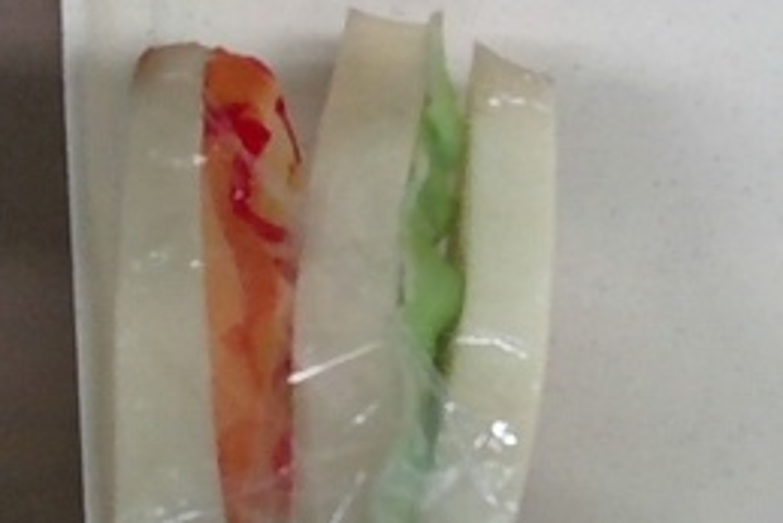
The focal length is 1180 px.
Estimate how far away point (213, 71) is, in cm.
14.0
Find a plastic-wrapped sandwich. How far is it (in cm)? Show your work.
Position in the image: (331, 328)
Edges: (117, 450), (528, 470)
Apparent size = √((528 − 117)² + (470 − 450)²) = 411 px
Actual size ≈ 4.3 cm
Depth = focal length × actual size / apparent size = 1180 × 4.3 / 411 = 12.3 cm
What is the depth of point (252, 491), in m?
0.118
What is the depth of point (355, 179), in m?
0.135
